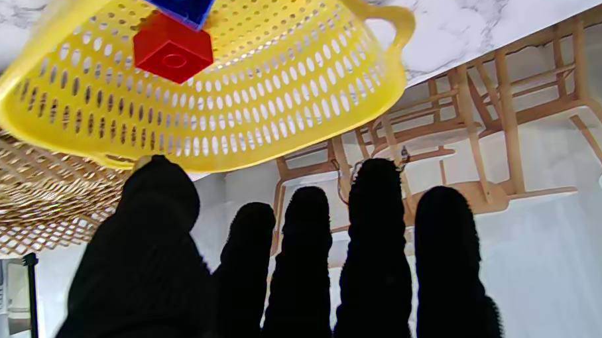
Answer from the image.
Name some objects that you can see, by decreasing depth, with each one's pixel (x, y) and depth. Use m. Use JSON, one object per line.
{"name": "wooden chair", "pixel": [324, 160], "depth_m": 0.698}
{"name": "wooden chair", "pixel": [421, 129], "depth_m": 0.627}
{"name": "red toy block", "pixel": [164, 47], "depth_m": 0.193}

